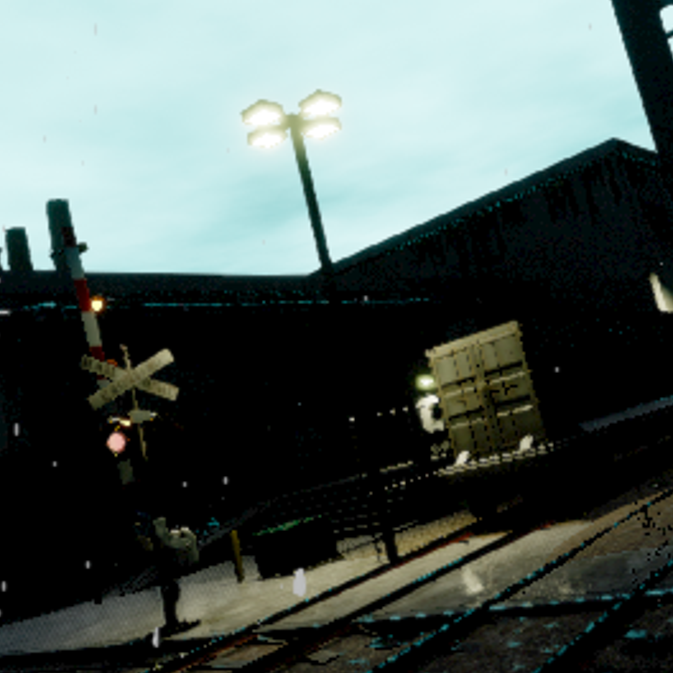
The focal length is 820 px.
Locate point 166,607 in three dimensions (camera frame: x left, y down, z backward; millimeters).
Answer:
(2846, 4744, -15179)

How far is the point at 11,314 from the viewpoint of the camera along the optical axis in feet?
89.0

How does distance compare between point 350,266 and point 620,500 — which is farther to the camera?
point 350,266

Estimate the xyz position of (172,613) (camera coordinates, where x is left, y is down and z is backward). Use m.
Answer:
(2.76, 4.84, -15.18)

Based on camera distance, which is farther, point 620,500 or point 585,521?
point 620,500

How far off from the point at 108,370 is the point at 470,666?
9345 mm

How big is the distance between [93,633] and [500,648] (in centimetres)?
1197

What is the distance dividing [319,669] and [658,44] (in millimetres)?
8675

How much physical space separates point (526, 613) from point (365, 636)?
8.56 feet

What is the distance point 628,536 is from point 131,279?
75.5ft

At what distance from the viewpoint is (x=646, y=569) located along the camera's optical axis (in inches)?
384

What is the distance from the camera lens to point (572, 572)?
10.8 metres

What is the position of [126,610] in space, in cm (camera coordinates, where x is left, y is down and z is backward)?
(486, 654, -2087)

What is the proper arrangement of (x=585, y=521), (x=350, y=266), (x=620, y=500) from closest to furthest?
(x=585, y=521), (x=620, y=500), (x=350, y=266)

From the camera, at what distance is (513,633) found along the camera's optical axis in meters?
9.11

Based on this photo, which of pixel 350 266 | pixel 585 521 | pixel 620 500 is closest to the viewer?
pixel 585 521

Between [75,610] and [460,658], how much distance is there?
1817 centimetres

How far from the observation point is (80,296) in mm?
15628

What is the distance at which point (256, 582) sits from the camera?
19.4 m

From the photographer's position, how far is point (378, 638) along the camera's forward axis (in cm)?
1110

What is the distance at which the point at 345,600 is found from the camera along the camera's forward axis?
13636 millimetres

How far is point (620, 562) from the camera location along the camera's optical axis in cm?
1060
